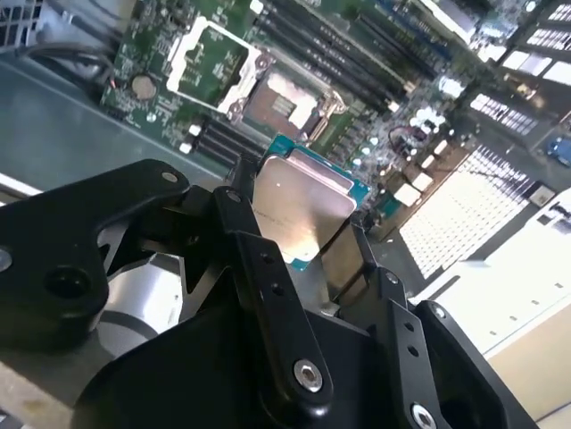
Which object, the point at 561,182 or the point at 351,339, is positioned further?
the point at 561,182

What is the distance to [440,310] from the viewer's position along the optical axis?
113mm

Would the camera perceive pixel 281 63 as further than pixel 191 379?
Yes

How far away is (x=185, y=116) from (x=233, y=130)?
4.6 cm

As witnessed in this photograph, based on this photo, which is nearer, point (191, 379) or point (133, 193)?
point (191, 379)

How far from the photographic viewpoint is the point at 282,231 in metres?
0.149

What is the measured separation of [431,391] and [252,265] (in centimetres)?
4.7

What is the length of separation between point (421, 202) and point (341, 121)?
11.3 centimetres

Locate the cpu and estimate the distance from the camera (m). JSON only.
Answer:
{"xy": [299, 210], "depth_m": 0.136}

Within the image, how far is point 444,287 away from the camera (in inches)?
10.93

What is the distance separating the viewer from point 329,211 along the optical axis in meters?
0.136

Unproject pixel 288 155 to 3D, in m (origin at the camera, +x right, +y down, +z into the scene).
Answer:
(0.001, -0.022, 0.131)

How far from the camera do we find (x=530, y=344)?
2072mm

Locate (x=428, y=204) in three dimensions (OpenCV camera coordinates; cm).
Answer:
(14.0, -0.9, 34.3)

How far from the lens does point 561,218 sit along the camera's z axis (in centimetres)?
22.4

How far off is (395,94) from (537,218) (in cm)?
15.7

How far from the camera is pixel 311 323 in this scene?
0.272 ft

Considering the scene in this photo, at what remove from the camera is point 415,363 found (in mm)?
79
